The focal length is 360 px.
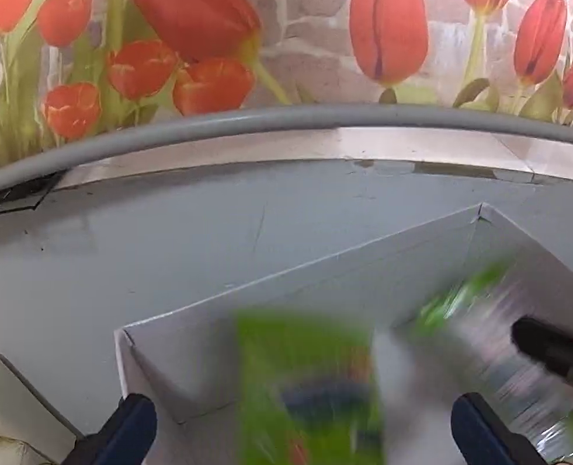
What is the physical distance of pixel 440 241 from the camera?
258 millimetres

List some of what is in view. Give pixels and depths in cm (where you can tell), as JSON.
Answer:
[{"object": "green seaweed packet", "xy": [313, 461]}, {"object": "open white box", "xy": [173, 373], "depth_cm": 20.3}]

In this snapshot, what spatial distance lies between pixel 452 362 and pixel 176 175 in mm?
282

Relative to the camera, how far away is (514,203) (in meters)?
0.325

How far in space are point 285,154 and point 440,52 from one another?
15.6 cm

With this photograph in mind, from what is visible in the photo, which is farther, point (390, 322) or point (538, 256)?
point (390, 322)

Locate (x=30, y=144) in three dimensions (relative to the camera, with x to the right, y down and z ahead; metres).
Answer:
(-0.199, -0.077, 0.223)

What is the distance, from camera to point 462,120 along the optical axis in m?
0.264

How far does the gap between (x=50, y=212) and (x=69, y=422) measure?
22.45 inches

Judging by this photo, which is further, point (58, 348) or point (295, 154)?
point (58, 348)

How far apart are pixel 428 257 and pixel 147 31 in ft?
0.854

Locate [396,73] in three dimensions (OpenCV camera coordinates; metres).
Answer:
(0.079, -0.122, 0.241)

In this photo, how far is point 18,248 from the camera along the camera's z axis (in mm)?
328

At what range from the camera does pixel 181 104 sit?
0.773ft

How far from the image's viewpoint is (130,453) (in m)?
0.082

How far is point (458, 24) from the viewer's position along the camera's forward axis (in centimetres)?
21.6

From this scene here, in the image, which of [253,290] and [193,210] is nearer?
[253,290]

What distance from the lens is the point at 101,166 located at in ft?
1.026
